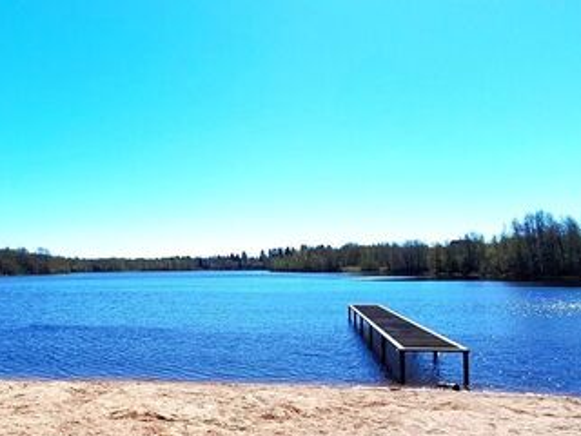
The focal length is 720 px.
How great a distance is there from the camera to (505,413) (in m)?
15.1

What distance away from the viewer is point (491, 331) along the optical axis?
3783 centimetres

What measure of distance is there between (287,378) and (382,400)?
7008 mm

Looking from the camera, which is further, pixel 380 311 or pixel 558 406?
pixel 380 311

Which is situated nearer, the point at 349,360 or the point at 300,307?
the point at 349,360

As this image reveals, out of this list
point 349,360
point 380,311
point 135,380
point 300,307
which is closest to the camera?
point 135,380

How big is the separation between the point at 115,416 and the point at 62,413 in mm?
1205

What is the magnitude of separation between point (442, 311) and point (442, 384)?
31880mm

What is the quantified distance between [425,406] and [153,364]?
13346 mm

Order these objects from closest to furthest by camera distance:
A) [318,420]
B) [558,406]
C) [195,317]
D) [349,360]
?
[318,420], [558,406], [349,360], [195,317]

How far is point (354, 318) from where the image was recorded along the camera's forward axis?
45160 millimetres

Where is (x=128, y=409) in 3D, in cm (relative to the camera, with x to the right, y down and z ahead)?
(-322, 379, 1415)

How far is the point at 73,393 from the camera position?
54.5 ft

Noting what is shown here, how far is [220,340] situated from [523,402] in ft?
63.3

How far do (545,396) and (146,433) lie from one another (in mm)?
10921

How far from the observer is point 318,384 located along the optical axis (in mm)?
21889

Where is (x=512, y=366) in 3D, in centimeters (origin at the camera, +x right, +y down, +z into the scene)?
(783, 524, 2612)

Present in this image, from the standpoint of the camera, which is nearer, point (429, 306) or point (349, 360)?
point (349, 360)

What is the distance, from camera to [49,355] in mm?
28716

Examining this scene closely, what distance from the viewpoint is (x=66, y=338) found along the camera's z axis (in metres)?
35.0

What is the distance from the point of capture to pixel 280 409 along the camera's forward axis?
48.3 feet

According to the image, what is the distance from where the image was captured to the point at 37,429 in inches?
476

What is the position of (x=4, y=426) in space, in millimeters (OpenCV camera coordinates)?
(-4960, 3609, 12259)
